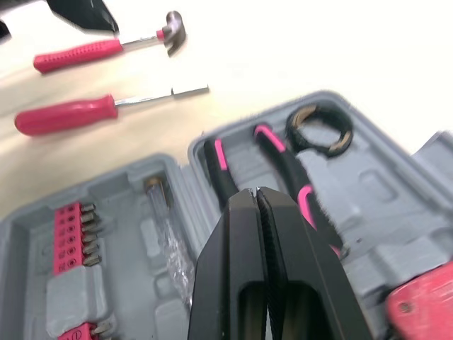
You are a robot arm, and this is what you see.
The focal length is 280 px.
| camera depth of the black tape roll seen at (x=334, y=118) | 20.2 centimetres |
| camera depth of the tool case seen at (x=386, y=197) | 15.9 centimetres |
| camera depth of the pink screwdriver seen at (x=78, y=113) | 25.1 centimetres |
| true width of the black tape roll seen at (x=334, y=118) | 4.6 centimetres |
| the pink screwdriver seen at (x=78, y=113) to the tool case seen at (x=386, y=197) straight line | 25.3 centimetres |
